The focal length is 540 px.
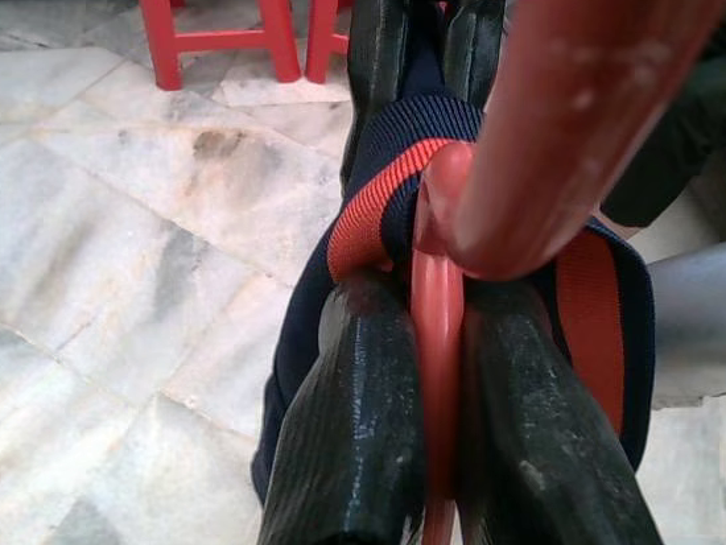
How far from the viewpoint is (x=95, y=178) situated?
3.688 feet

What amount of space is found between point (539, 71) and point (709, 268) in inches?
11.40

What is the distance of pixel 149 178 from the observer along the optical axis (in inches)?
44.68

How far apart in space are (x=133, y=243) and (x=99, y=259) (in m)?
0.066

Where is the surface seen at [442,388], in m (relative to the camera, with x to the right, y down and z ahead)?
(0.011, 0.015, 0.071)

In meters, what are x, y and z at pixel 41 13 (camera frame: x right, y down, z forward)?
(-0.825, -0.666, 1.389)

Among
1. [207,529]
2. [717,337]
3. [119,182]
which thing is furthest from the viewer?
[119,182]

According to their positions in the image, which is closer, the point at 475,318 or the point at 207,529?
the point at 475,318

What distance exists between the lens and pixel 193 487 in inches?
32.80

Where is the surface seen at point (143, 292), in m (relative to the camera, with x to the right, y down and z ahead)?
(-0.401, 0.036, 0.997)

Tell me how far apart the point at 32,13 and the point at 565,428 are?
1.729m

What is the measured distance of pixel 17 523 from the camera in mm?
794

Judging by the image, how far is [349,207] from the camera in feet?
0.306

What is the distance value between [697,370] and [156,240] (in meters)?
0.973

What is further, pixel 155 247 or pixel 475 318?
pixel 155 247

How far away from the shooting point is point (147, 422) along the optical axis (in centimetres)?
87.7

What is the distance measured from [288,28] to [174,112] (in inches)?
13.10

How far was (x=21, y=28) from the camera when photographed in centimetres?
135.9

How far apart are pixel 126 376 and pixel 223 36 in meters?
0.780

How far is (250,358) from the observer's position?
3.110 feet

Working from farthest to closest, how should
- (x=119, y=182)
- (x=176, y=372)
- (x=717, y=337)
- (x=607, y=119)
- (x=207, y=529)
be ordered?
(x=119, y=182) → (x=176, y=372) → (x=207, y=529) → (x=717, y=337) → (x=607, y=119)

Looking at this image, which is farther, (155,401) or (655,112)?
(155,401)

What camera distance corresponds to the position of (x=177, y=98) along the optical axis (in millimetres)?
1267
